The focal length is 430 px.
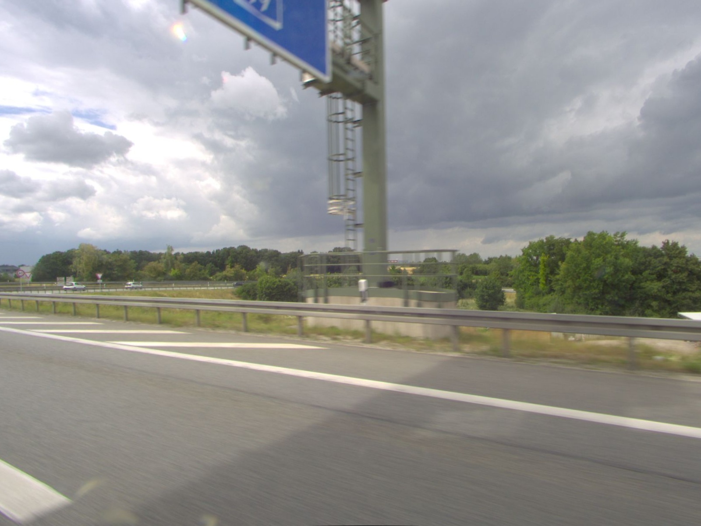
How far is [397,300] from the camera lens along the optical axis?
10965mm

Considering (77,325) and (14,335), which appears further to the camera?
(77,325)

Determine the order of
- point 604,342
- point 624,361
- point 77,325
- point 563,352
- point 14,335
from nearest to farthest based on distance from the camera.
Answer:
point 624,361
point 563,352
point 604,342
point 14,335
point 77,325

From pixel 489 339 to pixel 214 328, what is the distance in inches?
297

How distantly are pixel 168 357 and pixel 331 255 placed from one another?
264 inches

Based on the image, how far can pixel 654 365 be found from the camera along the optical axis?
23.7 feet

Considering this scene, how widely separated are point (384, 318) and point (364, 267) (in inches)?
122

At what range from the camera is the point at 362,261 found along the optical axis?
37.6 ft

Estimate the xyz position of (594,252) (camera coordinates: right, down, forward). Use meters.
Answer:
(44.98, -1.89, 77.87)

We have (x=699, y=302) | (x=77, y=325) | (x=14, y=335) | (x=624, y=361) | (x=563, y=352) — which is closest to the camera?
(x=624, y=361)

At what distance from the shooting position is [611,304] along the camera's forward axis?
75340 mm

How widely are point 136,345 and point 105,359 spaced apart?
1.45 meters

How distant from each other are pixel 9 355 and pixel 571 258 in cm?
8309

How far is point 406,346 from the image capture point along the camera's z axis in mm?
9270

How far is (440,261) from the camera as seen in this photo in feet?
35.0

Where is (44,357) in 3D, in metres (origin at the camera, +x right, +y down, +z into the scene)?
(-5.59, 1.66, 8.04)

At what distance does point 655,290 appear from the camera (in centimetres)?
7111

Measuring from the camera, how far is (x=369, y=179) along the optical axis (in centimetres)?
1193

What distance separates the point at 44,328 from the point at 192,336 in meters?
5.09

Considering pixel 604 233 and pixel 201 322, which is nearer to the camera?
pixel 201 322

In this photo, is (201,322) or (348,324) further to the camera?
(201,322)

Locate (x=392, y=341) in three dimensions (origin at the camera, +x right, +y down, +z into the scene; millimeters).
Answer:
(989, 1778, 10067)

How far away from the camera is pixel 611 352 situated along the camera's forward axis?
9.37 metres
